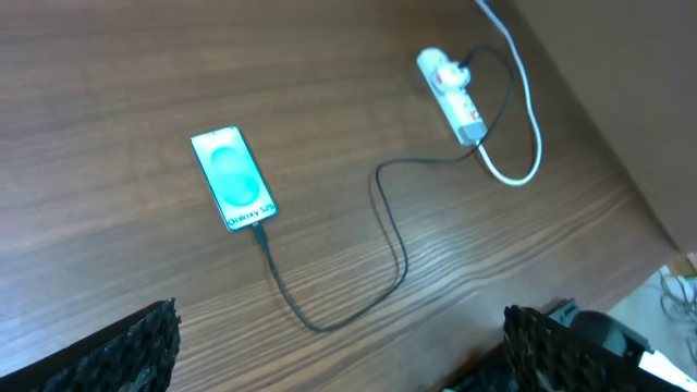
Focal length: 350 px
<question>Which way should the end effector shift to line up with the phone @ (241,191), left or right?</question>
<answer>left</answer>
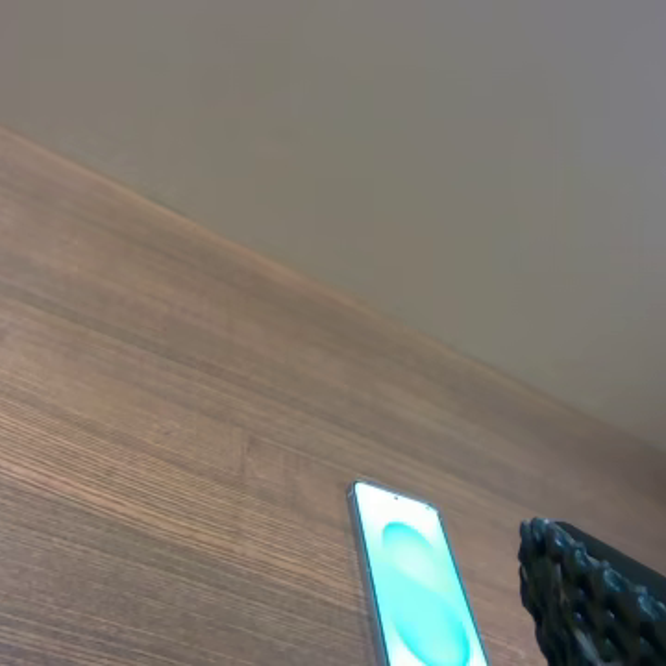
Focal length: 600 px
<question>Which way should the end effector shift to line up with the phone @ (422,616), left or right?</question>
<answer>right</answer>
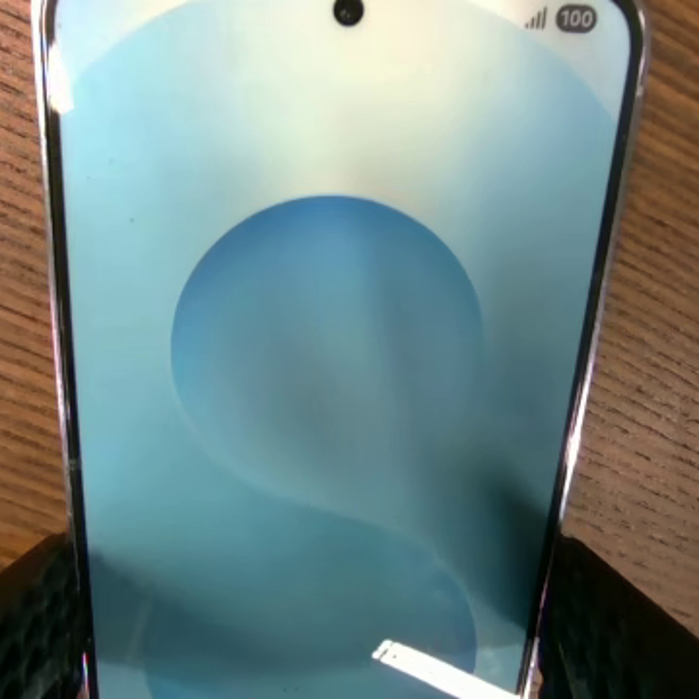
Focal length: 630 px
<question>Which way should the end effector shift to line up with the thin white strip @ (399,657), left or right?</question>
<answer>right</answer>
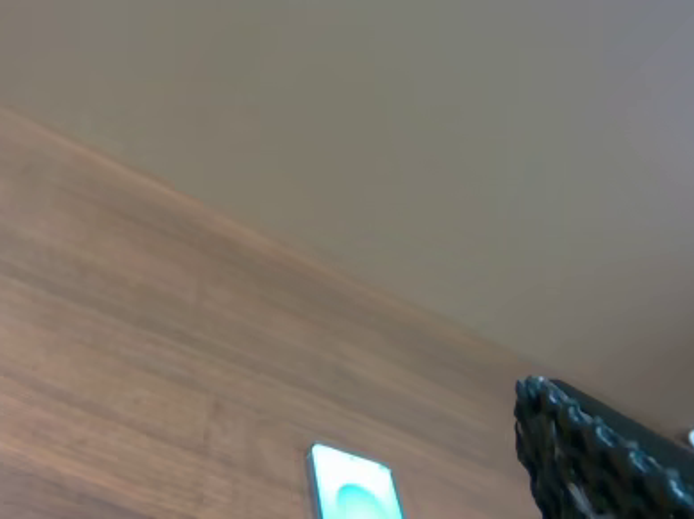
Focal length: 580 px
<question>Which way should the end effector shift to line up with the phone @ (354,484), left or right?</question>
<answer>right</answer>
